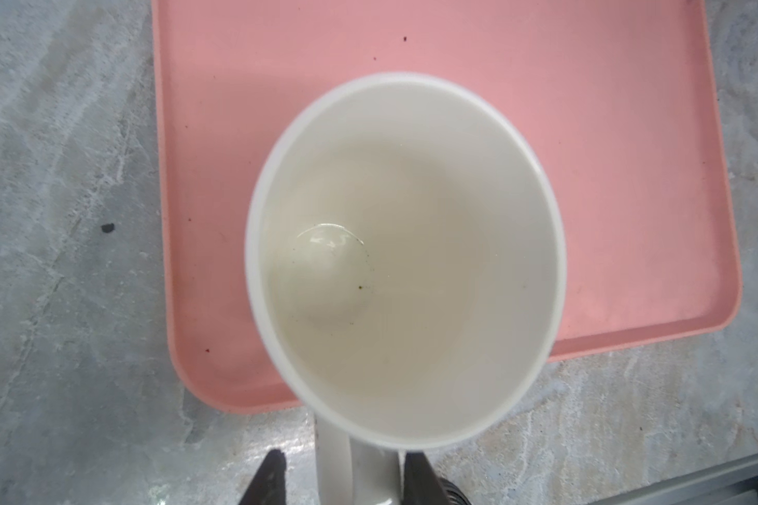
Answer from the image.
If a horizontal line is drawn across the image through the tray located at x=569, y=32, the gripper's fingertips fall below it.
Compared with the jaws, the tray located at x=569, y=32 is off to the right.
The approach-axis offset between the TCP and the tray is 0.217 m.
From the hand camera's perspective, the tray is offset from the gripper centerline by 0.116 m up.
